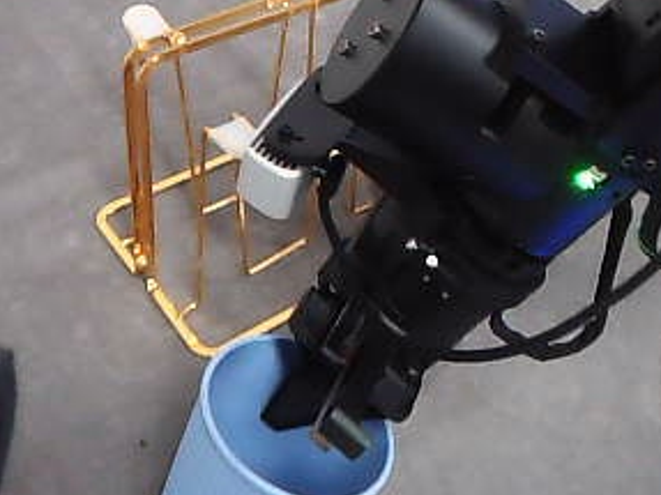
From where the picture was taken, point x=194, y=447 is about 40.8 centimetres away.
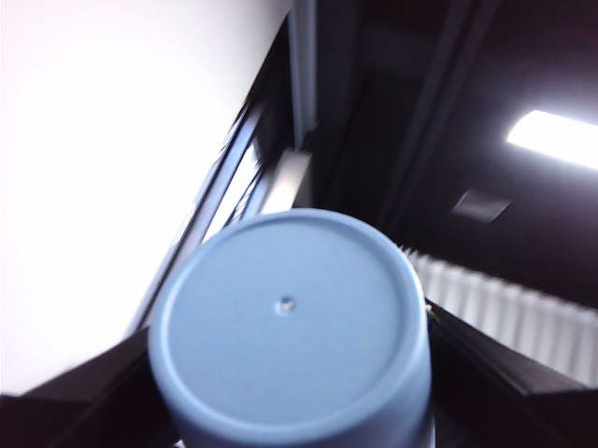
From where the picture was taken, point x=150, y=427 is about 9.8 centimetres away.
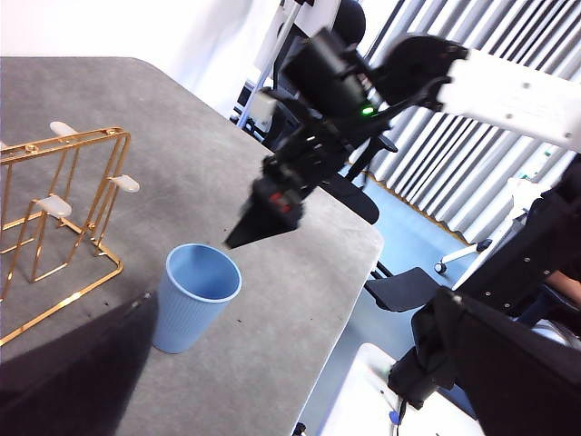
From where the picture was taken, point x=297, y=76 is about 37.0 centimetres away.
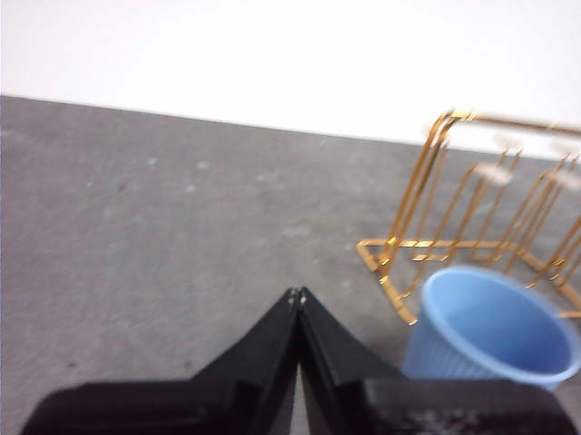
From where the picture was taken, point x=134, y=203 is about 44.8 centimetres away.
